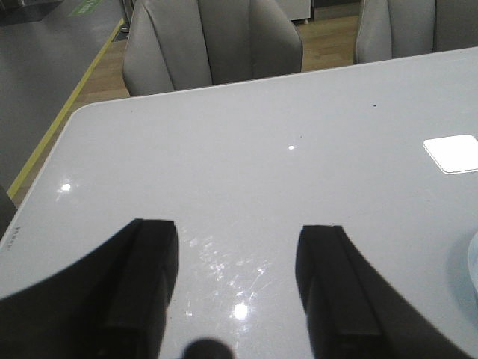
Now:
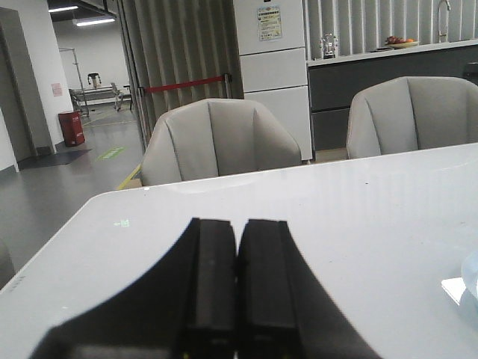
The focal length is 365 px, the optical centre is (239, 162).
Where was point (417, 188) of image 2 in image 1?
[429, 117]
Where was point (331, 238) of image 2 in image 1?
[334, 188]
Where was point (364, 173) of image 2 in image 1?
[373, 89]
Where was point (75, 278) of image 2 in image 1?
[73, 231]
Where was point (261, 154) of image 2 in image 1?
[257, 46]
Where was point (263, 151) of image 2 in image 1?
[260, 43]
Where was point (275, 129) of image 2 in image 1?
[274, 15]
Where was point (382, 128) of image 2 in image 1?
[397, 16]
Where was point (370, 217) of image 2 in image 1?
[375, 159]
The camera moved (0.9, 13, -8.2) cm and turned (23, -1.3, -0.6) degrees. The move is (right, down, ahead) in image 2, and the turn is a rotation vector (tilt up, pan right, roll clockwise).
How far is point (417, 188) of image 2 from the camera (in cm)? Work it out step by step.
Same point in image 1: (429, 117)
Lens distortion: small
Corrected for the turn = (429, 117) rotated by (-23, 1.3, 0.6) degrees = (446, 269)
Parallax in y = 269 - 188 = 81 px
Pixels from centre = 269 - 162 = 107 px
Depth = (focal length · move down - pixels from centre · move ahead) / parallax = (365 · 13 - 107 · (-8.2)) / 81 = (4745 - (-877.4)) / 81 = 5622.4 / 81 = 69.4 cm
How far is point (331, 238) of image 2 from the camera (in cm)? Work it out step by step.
Same point in image 1: (334, 188)
Lens distortion: small
Corrected for the turn = (334, 188) rotated by (-23, 1.3, 0.6) degrees = (354, 351)
Parallax in y = 351 - 238 = 113 px
Pixels from centre = 351 - 162 = 189 px
Depth = (focal length · move down - pixels from centre · move ahead) / parallax = (365 · 13 - 189 · (-8.2)) / 113 = (4745 - (-1549.8)) / 113 = 6294.8 / 113 = 55.7 cm
